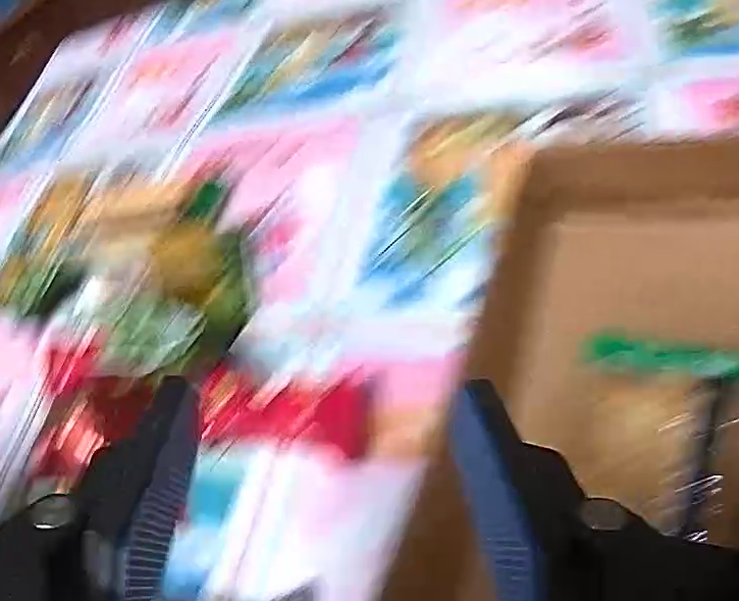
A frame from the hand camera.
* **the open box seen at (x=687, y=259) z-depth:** 21.0 centimeters
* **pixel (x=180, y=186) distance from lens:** 32.4 centimeters
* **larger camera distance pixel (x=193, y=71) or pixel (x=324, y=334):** pixel (x=193, y=71)
